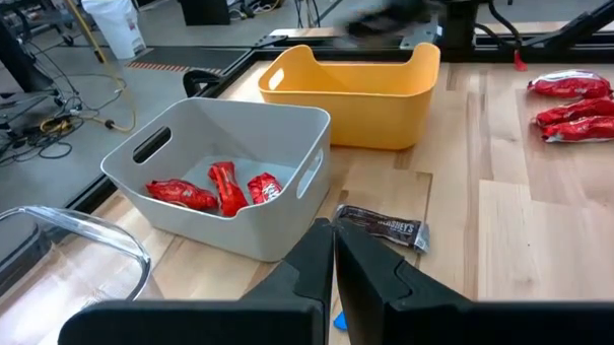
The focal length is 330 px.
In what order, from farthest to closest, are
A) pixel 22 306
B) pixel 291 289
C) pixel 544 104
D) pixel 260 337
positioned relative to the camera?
pixel 544 104 → pixel 22 306 → pixel 291 289 → pixel 260 337

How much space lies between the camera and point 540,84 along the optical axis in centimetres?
41.9

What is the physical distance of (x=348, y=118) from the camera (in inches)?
14.15

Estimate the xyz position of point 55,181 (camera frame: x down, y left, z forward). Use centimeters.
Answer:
(5.3, 155.9, 199.7)

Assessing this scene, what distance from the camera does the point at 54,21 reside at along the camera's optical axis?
13.302 feet

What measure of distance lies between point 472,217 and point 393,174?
0.090m

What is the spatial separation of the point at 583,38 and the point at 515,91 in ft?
0.430

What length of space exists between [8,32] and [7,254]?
327.5 cm

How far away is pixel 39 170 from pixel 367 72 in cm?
247.0

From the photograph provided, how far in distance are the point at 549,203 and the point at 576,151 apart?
9.0 centimetres

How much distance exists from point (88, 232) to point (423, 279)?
22.1 centimetres

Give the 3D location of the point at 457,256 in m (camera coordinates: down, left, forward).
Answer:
(0.069, -0.123, 0.270)

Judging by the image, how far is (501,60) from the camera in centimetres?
50.5

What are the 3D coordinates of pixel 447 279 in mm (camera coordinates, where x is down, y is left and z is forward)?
(83, -109, 256)

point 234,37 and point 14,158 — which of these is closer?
point 14,158

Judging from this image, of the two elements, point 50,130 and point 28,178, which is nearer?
point 28,178

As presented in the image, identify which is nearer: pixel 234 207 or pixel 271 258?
pixel 271 258

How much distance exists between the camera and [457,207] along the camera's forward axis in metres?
0.307

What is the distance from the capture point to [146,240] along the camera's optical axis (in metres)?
0.332

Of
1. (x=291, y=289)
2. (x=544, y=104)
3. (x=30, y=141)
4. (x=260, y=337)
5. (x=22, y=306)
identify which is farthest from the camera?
(x=30, y=141)

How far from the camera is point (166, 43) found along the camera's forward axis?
3.721 m

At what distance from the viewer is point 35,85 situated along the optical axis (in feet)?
9.507

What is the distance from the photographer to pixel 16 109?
2673 mm
